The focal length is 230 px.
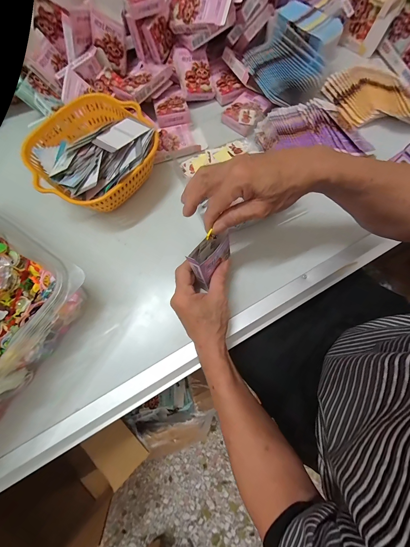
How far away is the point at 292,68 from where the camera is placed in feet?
1.51

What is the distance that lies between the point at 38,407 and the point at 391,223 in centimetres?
56.0

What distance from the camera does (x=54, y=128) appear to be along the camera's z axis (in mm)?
412

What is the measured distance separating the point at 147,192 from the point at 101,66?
0.31 m

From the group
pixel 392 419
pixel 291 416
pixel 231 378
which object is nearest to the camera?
pixel 392 419

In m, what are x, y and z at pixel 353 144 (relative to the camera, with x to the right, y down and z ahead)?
(0.279, -0.242, 0.427)

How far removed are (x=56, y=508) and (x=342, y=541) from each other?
3.097 feet

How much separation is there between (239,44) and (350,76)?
0.837 feet

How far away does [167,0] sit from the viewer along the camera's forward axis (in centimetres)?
42.7

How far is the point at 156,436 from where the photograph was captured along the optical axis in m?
0.67

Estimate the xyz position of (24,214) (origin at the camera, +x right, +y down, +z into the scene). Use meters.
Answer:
(-0.434, -0.143, 0.548)

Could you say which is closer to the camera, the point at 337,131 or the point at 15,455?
the point at 15,455

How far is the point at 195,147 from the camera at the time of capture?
1.485 ft

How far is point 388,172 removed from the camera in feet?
0.86

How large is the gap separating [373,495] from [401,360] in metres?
0.12

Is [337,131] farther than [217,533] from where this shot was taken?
No

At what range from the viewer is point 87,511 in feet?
2.62

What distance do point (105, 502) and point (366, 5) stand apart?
5.506 ft

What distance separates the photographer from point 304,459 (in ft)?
1.41

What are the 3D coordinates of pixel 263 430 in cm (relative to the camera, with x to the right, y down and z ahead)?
(7.5, 20.0, 29.2)

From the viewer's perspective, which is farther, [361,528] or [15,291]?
[15,291]

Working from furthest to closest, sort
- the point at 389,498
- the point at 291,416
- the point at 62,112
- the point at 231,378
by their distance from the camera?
the point at 291,416 > the point at 62,112 > the point at 231,378 > the point at 389,498

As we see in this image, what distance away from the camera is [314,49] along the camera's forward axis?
0.45m
